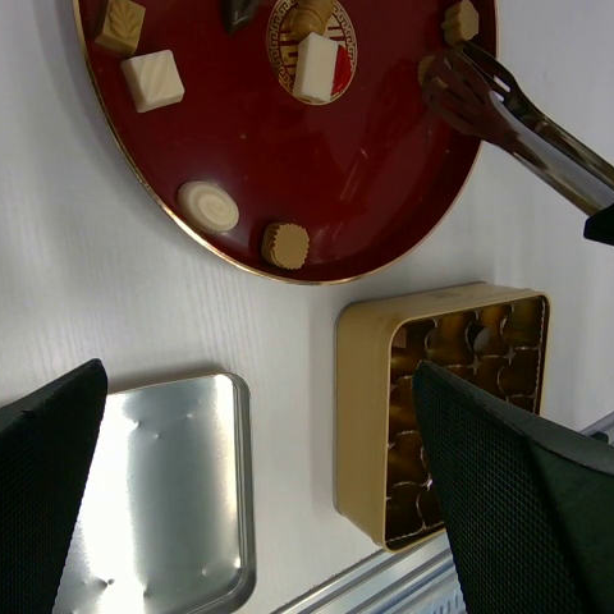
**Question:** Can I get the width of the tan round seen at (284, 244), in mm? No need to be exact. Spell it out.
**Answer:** Thirty-one millimetres.

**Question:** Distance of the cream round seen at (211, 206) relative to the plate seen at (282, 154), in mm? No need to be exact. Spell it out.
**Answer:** Sixty-five millimetres.

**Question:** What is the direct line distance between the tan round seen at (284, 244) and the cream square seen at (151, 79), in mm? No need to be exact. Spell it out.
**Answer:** One hundred nineteen millimetres.

